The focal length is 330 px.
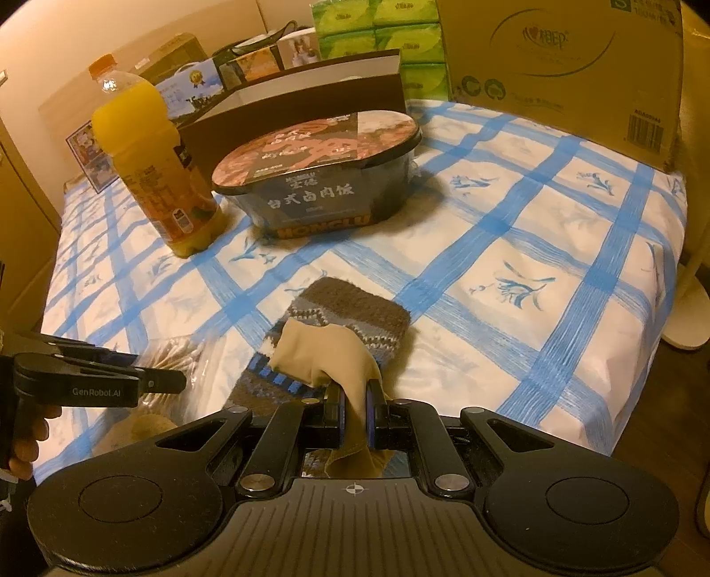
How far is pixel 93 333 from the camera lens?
0.326m

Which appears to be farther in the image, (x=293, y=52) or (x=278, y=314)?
(x=293, y=52)

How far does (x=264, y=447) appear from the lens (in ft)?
0.229

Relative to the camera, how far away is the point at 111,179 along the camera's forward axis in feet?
2.503

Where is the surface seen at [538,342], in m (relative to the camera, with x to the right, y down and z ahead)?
(0.128, 0.025, 0.205)

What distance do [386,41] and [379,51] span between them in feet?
0.171

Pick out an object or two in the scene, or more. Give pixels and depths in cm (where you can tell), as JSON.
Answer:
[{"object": "dark open box", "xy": [310, 84]}, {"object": "cardboard carton", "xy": [564, 61], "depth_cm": 29.7}, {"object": "swab bag", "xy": [177, 360], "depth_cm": 26.6}, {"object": "beige stocking", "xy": [323, 355], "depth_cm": 14.1}]

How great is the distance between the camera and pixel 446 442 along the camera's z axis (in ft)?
0.235

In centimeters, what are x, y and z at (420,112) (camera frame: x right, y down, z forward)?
(11.4, -33.6, 49.5)

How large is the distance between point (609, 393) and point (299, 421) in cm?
20.5

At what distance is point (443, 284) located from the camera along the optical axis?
0.845 feet

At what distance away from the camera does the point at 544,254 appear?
0.252 metres

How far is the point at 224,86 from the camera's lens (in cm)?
74.6

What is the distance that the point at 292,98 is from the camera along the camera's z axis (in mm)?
345

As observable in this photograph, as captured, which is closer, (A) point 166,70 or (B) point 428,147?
(B) point 428,147

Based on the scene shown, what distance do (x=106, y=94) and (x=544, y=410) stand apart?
1.582ft

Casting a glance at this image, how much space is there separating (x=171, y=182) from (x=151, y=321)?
0.154m
